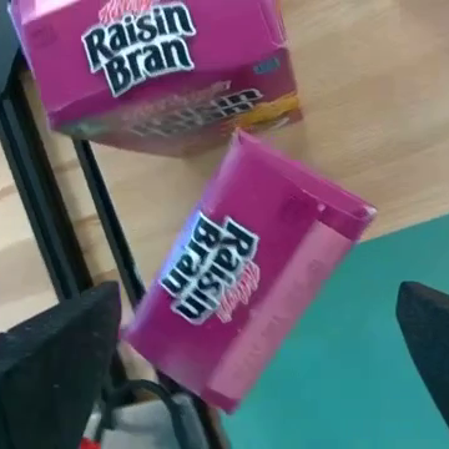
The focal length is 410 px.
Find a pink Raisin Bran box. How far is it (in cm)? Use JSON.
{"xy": [161, 74], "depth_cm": 10.7}
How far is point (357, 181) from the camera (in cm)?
21.7
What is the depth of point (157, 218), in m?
0.24
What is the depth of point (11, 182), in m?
0.32
